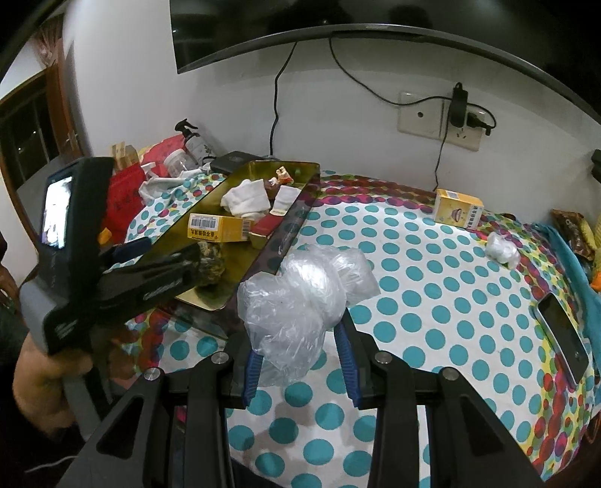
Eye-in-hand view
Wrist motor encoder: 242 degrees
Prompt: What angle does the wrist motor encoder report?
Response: The wrist motor encoder reports 242 degrees.

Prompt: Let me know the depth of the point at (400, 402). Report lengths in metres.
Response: 0.052 m.

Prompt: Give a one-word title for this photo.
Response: Tabletop

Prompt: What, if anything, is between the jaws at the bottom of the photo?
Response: A crumpled bundle of clear plastic is between the jaws.

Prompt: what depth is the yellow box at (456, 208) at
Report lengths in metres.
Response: 0.312 m.

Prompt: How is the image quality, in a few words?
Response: Fairly clear, with wide-angle distortion

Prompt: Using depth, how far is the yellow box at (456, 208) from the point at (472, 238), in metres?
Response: 0.058 m.

